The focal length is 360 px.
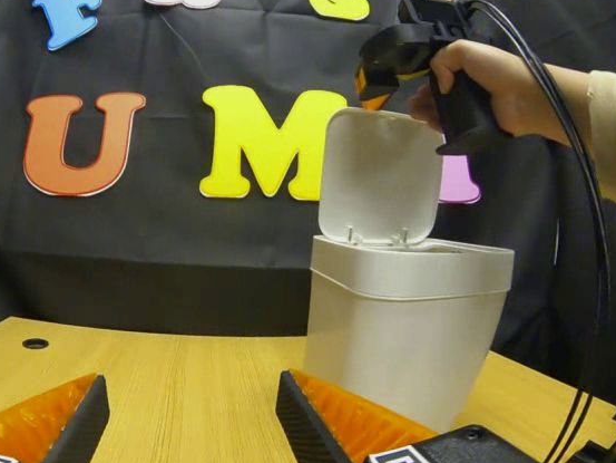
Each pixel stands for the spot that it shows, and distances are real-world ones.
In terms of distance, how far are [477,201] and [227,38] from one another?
30.74 inches

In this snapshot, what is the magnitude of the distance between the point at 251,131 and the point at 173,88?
0.712 feet

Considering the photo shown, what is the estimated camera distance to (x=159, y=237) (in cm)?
70.1

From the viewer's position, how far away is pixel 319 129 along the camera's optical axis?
800 mm

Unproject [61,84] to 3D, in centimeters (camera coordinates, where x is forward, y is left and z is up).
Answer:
(64.1, 56.2, 42.0)

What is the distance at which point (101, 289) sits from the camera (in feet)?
2.171

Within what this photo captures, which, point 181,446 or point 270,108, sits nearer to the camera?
point 181,446

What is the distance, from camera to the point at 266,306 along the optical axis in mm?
758

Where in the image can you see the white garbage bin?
(407,331)

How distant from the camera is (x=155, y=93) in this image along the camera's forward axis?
27.89 inches

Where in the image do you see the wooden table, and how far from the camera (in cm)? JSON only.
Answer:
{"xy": [178, 449], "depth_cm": 31.1}

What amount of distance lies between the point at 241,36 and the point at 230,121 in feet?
0.909

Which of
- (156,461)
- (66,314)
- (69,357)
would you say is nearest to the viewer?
(156,461)

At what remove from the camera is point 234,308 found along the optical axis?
740 millimetres

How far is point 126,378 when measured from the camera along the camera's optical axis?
456mm

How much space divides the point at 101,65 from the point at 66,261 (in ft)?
1.810

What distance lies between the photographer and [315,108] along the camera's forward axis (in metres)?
0.801

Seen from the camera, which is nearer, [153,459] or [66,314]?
[153,459]

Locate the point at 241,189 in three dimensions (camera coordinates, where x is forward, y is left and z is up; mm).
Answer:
(751, 141, 104)
